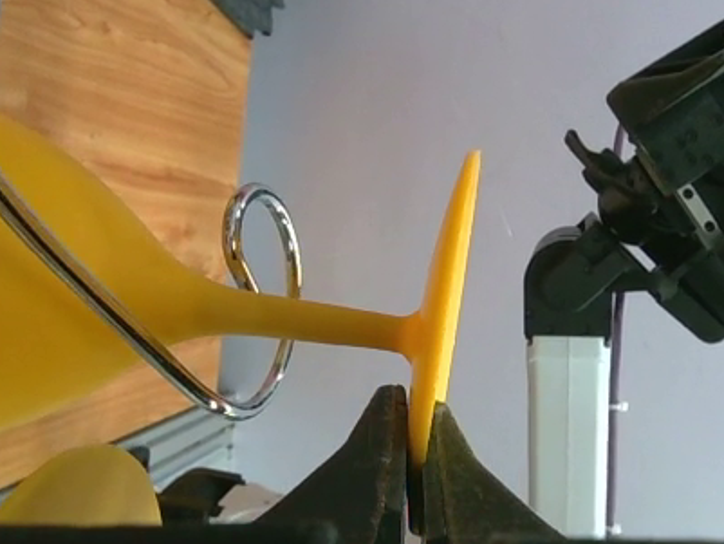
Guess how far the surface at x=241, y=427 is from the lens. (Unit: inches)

37.6 in.

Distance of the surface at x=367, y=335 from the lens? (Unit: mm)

139 mm.

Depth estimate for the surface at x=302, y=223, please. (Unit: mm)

901 mm.

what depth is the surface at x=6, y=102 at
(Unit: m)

0.519 m.

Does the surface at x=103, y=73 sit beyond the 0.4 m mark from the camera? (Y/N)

Y.

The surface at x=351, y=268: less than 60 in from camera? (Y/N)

Y.

